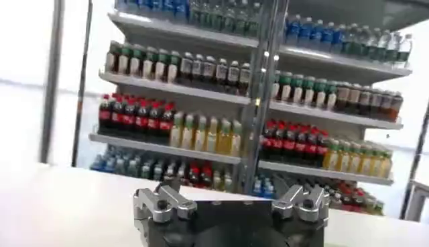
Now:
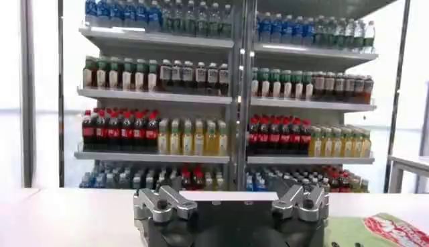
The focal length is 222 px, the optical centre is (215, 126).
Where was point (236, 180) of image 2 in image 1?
[245, 182]
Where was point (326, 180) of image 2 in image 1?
[338, 195]
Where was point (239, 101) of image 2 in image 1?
[257, 103]
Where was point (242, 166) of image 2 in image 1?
[253, 169]
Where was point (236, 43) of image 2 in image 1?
[261, 43]
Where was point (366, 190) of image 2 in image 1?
[380, 213]
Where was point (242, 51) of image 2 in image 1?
[266, 52]
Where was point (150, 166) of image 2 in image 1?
[160, 157]
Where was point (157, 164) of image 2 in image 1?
[167, 156]
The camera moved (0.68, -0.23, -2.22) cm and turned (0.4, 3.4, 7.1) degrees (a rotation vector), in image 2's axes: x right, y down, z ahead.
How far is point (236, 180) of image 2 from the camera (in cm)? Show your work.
Same point in image 1: (245, 182)
Lens distortion: small
With the camera's turn undone = (245, 182) rotated by (-0.4, -3.4, -7.1) degrees = (238, 180)
Parallax in x = 238 - 236 = 2 px, too small to triangulate
Depth ≈ 128.9 cm
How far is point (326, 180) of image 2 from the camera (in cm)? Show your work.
Same point in image 1: (338, 195)
Lens distortion: small
With the camera's turn undone = (338, 195) rotated by (-0.4, -3.4, -7.1) degrees = (329, 180)
Parallax in x = 329 - 326 = 3 px, too small to triangulate
Depth ≈ 144.0 cm
